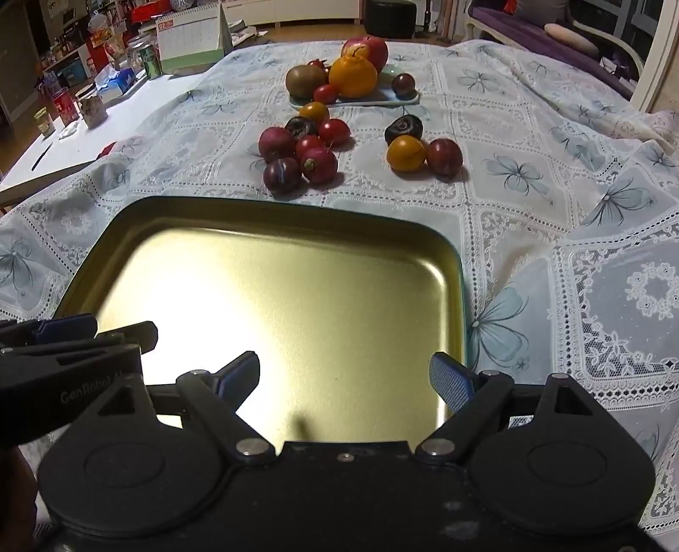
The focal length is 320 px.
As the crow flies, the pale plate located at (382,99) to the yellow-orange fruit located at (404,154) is 189mm.
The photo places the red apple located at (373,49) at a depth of 390mm.
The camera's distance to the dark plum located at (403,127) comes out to 314mm.
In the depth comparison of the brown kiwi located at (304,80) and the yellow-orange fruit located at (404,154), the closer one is the yellow-orange fruit.
